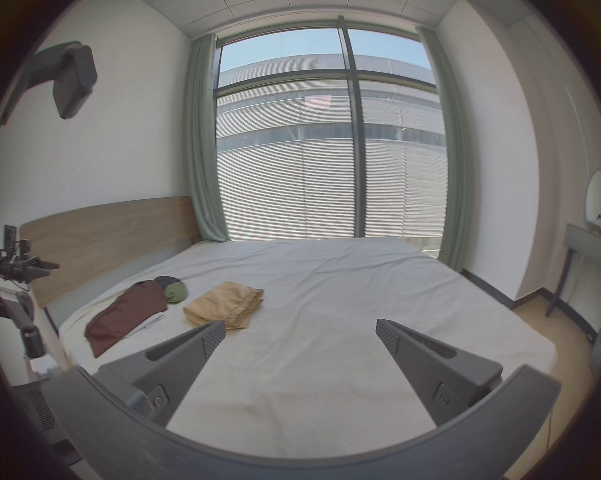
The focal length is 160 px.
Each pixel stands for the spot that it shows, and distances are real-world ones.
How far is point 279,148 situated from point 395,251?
1.33m

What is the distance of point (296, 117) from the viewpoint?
132.3 cm

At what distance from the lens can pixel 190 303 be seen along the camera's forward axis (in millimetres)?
501

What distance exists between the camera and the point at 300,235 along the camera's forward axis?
5.249 feet

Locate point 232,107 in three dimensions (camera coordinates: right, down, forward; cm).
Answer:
(-69.8, -138.8, 131.6)

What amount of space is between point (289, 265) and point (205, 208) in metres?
1.06

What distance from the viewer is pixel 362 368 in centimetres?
30.4

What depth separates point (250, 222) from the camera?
5.170 feet

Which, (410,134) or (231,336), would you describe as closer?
(231,336)

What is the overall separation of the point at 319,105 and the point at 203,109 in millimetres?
1117

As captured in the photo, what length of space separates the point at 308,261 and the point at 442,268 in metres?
0.78

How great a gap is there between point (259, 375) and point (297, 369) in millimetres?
90

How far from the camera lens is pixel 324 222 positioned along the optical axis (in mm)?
1559

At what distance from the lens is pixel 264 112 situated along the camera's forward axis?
52.02 inches

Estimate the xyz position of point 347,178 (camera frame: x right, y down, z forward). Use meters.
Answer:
(0.462, -0.591, 1.450)

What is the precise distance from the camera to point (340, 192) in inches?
58.42

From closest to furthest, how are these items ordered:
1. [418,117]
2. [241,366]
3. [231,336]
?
[241,366], [231,336], [418,117]

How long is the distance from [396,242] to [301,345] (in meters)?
1.18

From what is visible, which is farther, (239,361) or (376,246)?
(376,246)

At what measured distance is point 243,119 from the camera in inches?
52.81

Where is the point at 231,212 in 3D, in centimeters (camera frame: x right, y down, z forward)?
(-67.6, -29.1, 154.3)

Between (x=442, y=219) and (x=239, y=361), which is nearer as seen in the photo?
(x=239, y=361)

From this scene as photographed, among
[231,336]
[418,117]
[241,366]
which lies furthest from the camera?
[418,117]
